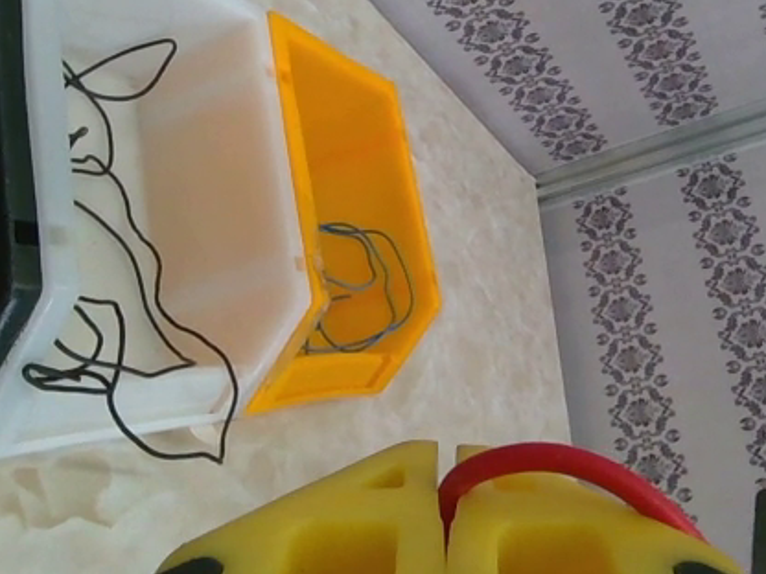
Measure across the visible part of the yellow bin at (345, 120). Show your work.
True size ≈ 17.9 cm
Edges: (342, 395), (359, 65)
Apparent size = sqrt((359 - 342)^2 + (395 - 65)^2) = 330 px
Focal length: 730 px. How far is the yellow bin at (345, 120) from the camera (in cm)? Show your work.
Depth = focal length * true size / apparent size = 730 * 17.9 / 330 = 39.6 cm
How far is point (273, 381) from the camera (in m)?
0.31
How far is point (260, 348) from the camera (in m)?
0.30
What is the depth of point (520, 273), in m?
0.78
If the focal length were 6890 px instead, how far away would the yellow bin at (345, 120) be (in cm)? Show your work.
Depth = focal length * true size / apparent size = 6890 * 17.9 / 330 = 373.7 cm
